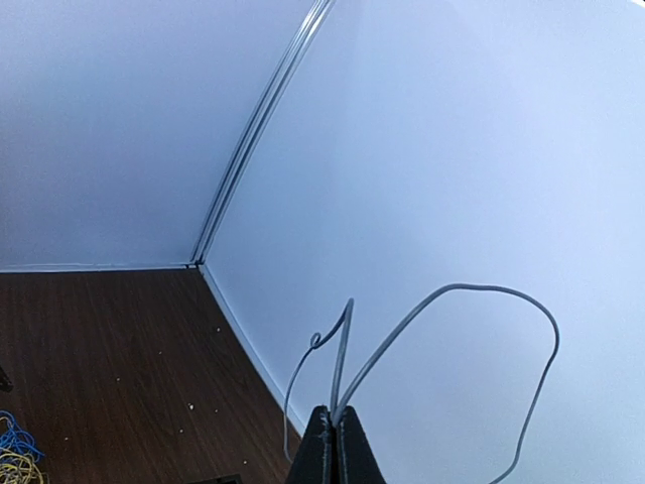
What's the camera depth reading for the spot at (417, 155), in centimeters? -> 49.7 centimetres
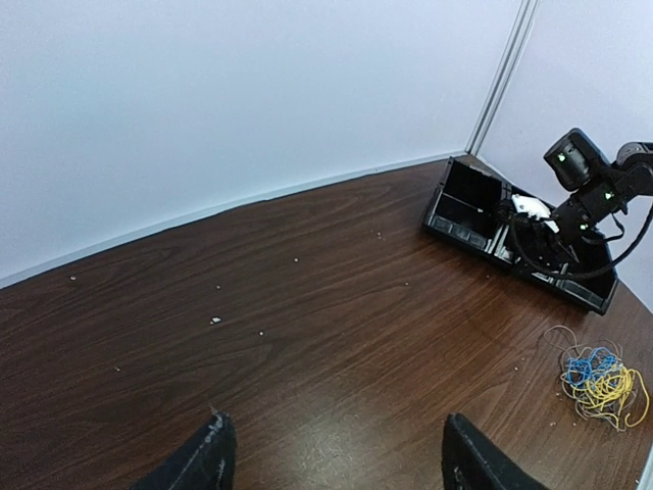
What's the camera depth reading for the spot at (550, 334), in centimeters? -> 44.4 centimetres
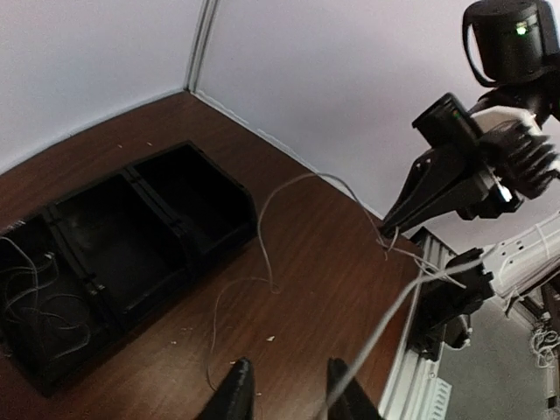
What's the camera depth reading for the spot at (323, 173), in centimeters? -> 65.8 centimetres
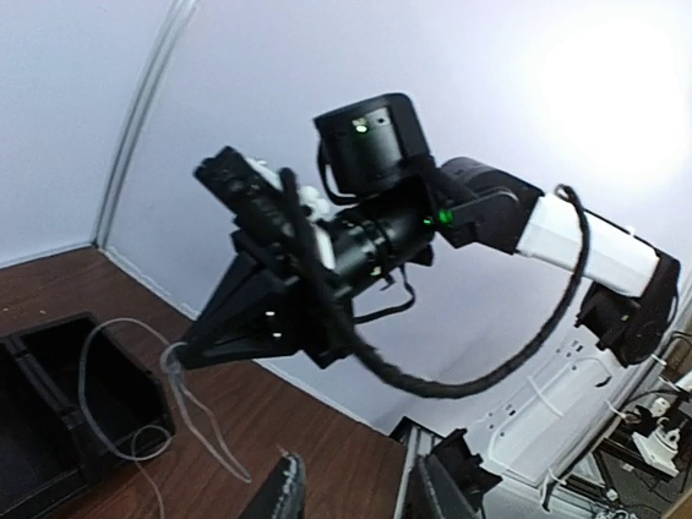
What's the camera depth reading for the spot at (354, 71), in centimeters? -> 60.0 centimetres
